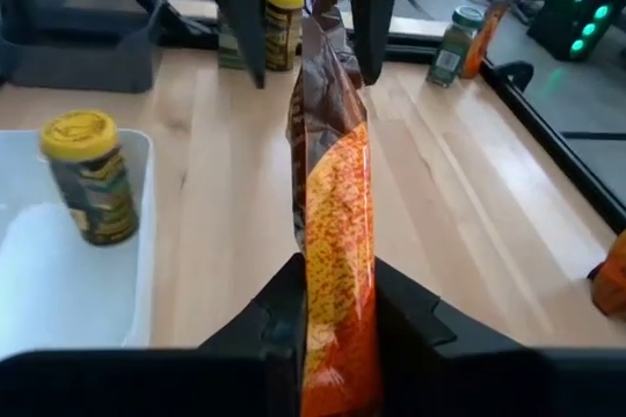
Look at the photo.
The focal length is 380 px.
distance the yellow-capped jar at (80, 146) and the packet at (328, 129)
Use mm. The actual distance between the yellow-capped jar at (80, 146) and the packet at (328, 129) is close to 221 millimeters.
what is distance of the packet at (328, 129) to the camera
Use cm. The depth of the packet at (328, 129) is 9.4 centimeters.
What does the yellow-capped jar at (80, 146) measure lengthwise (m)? End to end, the yellow-capped jar at (80, 146) spans about 0.114 meters.
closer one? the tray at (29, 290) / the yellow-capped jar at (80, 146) Between the tray at (29, 290) and the yellow-capped jar at (80, 146), the one that comes first in depth is the yellow-capped jar.
